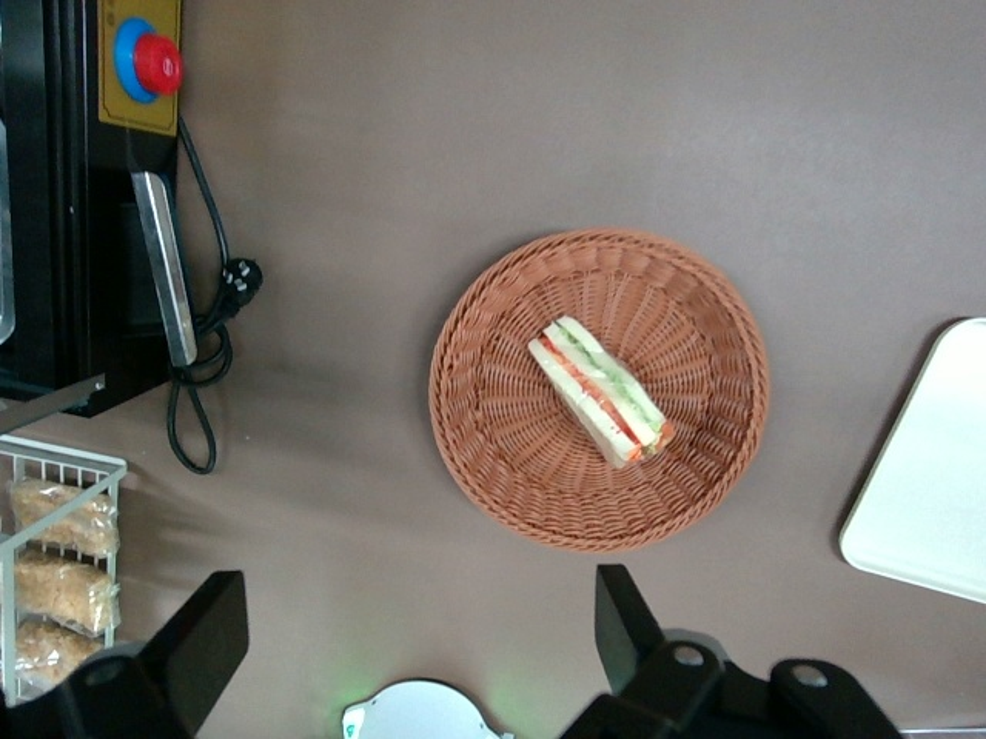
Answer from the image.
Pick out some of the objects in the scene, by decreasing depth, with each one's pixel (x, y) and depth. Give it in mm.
white wire rack: [94, 474], 619 mm
packaged bread: [46, 653], 615 mm
packaged bread: [79, 596], 609 mm
packaged bread: [91, 530], 604 mm
white tray: [918, 518], 586 mm
brown wicker basket: [680, 325], 540 mm
sandwich: [604, 397], 478 mm
black machine: [82, 296], 445 mm

